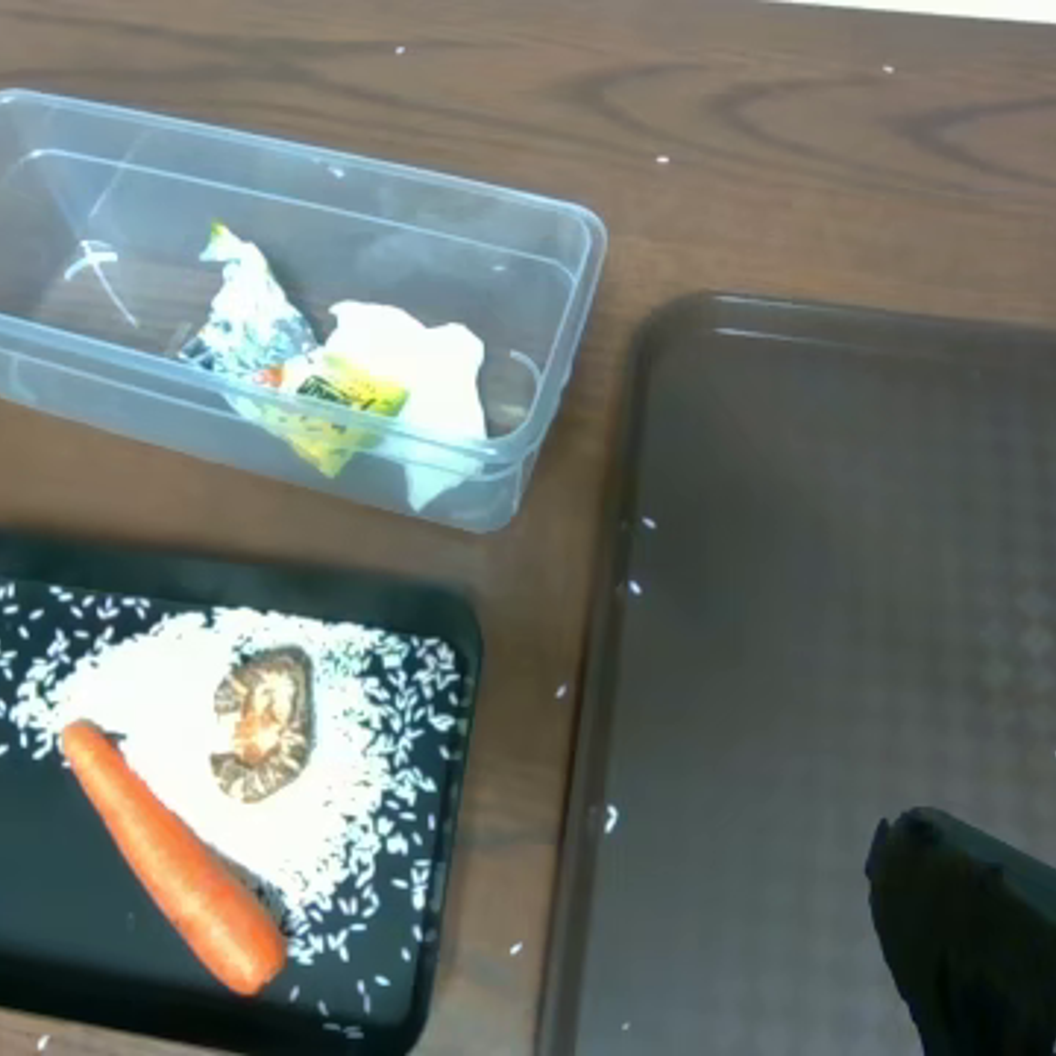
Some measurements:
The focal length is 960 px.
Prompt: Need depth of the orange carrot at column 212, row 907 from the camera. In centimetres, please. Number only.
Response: 36.5

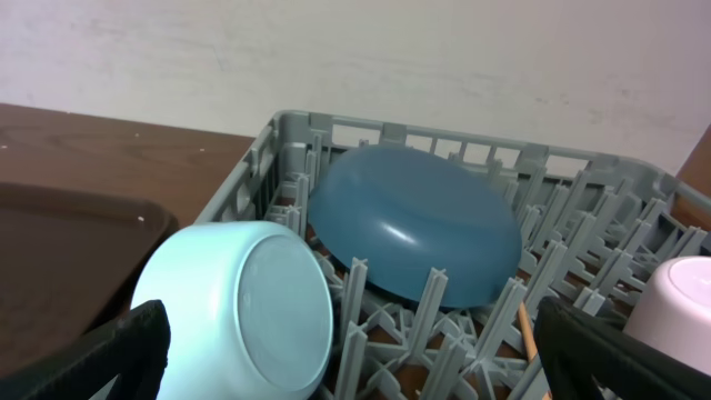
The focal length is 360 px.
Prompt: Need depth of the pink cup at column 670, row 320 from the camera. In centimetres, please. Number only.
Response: 20.0

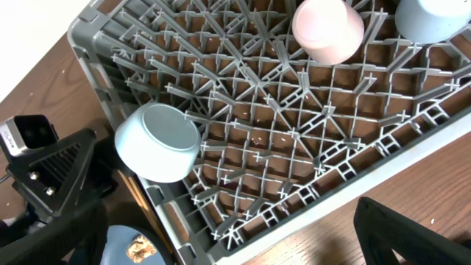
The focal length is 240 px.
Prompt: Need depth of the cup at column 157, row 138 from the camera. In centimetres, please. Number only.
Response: 29.6

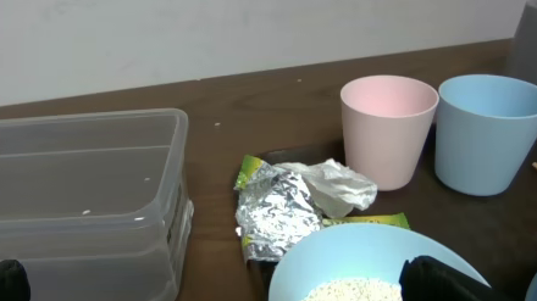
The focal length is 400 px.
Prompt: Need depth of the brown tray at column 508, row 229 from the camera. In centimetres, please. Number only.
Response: 30.1

